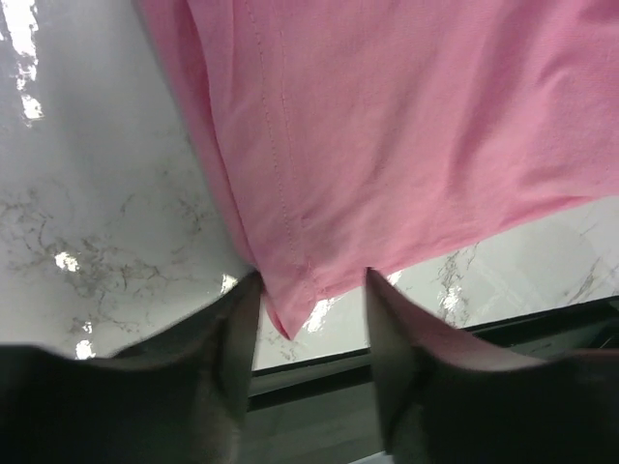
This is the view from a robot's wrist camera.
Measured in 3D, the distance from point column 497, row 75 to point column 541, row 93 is 2.7 centimetres.
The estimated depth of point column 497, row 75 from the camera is 13.7 centimetres.
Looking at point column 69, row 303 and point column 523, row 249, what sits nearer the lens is point column 69, row 303.
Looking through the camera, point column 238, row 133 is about 11.2 centimetres away.
